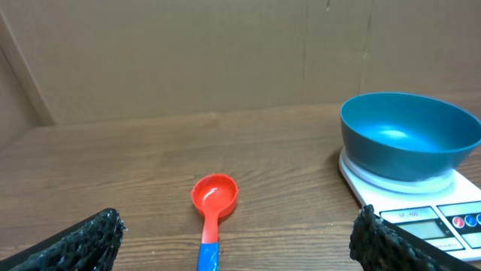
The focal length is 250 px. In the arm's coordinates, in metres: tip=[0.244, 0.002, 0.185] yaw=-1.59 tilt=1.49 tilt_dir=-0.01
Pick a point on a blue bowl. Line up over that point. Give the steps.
Blue bowl: at (411, 135)
Where the gripper would land: below the image
Gap right in the image ≈ 0.266 m
Gap up in the image ≈ 0.272 m
Image right, in the arm's axes = (cos(yaw), sin(yaw)) = (cos(-1.59), sin(-1.59)) = (-0.019, -1.000)
Image up, in the arm's axes = (-sin(yaw), cos(yaw)) = (1.000, -0.019)
Move = gap right × image right + gap up × image up = 0.266 × (-0.019, -1.000) + 0.272 × (1.000, -0.019) = (0.267, -0.271) m
Goal = tip + move = (0.244, 0.002) + (0.267, -0.271) = (0.511, -0.269) m
Length of the move = √(0.267² + (-0.271)²) = 0.380 m
Lined up already (within 0.02 m)? 0.380 ≥ 0.02, so no
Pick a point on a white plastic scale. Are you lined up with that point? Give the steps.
White plastic scale: at (431, 207)
Where the gripper would land: below the image
Gap right in the image ≈ 0.227 m
Gap up in the image ≈ 0.149 m
Image right, in the arm's axes = (cos(yaw), sin(yaw)) = (cos(-1.59), sin(-1.59)) = (-0.019, -1.000)
Image up, in the arm's axes = (-sin(yaw), cos(yaw)) = (1.000, -0.019)
Move = gap right × image right + gap up × image up = 0.227 × (-0.019, -1.000) + 0.149 × (1.000, -0.019) = (0.145, -0.230) m
Goal = tip + move = (0.244, 0.002) + (0.145, -0.230) = (0.389, -0.228) m
Length of the move = √(0.145² + (-0.230)²) = 0.272 m
Lined up (within 0.02 m)? 0.272 ≥ 0.02, so no
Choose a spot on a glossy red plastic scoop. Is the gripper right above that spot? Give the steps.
Glossy red plastic scoop: at (214, 192)
Where the gripper would land: below the image
Gap right in the image ≈ -0.052 m
Gap up in the image ≈ 0.205 m
Image right, in the arm's axes = (cos(yaw), sin(yaw)) = (cos(-1.59), sin(-1.59)) = (-0.019, -1.000)
Image up, in the arm's axes = (-sin(yaw), cos(yaw)) = (1.000, -0.019)
Move = gap right × image right + gap up × image up = -0.052 × (-0.019, -1.000) + 0.205 × (1.000, -0.019) = (0.206, 0.048) m
Goal = tip + move = (0.244, 0.002) + (0.206, 0.048) = (0.450, 0.050) m
Length of the move = √(0.206² + 0.048²) = 0.212 m
Lined up (within 0.02 m)? 0.212 ≥ 0.02, so no
